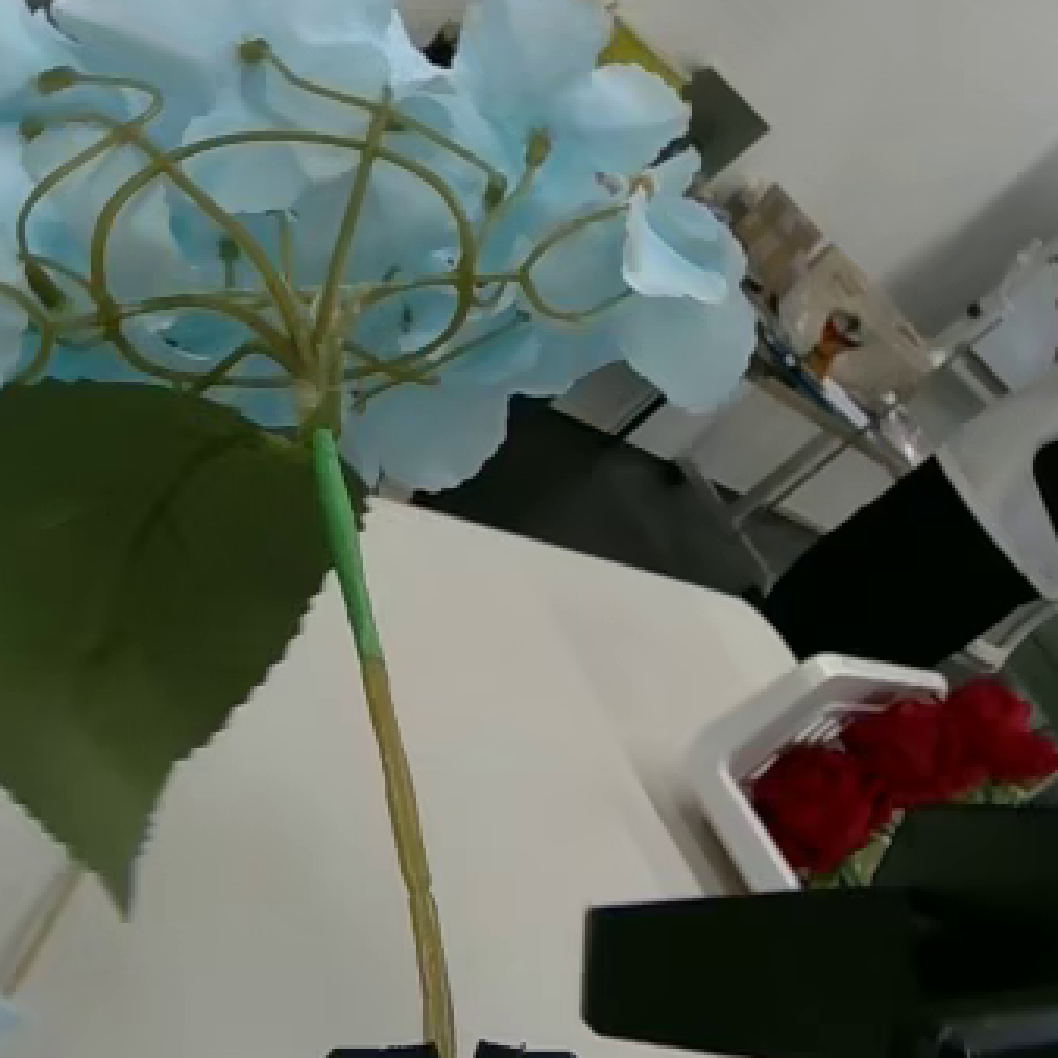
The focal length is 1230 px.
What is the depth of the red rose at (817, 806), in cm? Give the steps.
True size: about 6.7 cm
Endpoints: (783, 755), (848, 852)
Size in pixels = sqrt((848 - 783)^2 + (852 - 755)^2) = 117 px
Distance from the camera = focal length * true size / size in pixels = 1230 * 6.7 / 117 = 70.4 cm
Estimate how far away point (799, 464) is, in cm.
398.8
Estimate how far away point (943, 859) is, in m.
0.20
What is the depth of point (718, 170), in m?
2.66
